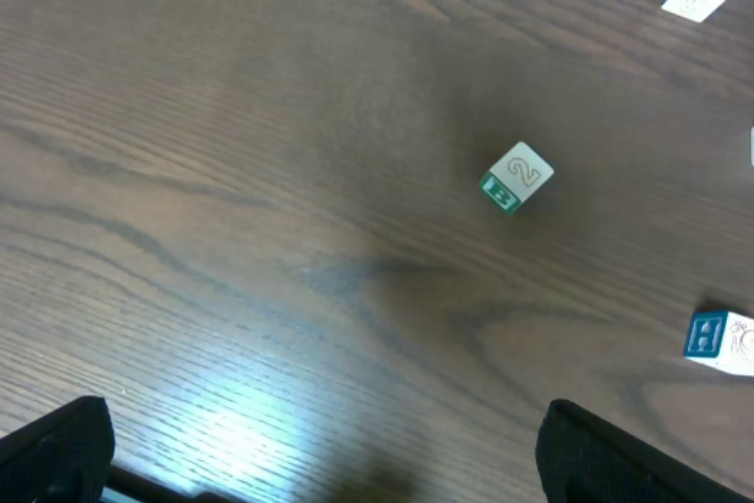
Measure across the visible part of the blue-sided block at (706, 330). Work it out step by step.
True span ≈ 2.9 cm
Endpoints: (700, 358), (710, 313)
Apparent span = sqrt((710 - 700)^2 + (358 - 313)^2) = 46 px
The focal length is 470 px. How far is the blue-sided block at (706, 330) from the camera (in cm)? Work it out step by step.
Depth = focal length * true span / apparent span = 470 * 2.9 / 46 = 29.6 cm
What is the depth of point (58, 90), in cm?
35.9
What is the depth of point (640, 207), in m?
0.317
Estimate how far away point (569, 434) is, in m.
0.084
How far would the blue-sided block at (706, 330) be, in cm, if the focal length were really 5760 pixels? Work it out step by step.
Depth = focal length * true span / apparent span = 5760 * 2.9 / 46 = 363.1 cm
